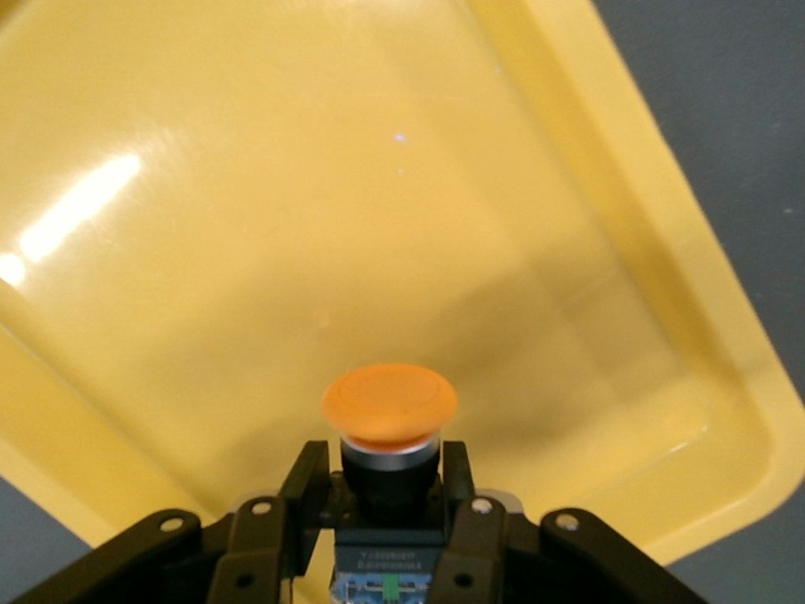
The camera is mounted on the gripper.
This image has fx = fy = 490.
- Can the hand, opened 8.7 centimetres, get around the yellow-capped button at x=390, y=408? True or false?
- True.
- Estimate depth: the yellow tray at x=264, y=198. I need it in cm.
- 17.8 centimetres.
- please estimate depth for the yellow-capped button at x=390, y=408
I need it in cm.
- 13.3 centimetres.
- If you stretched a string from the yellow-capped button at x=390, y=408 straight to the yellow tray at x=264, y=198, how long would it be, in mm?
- 94 millimetres.
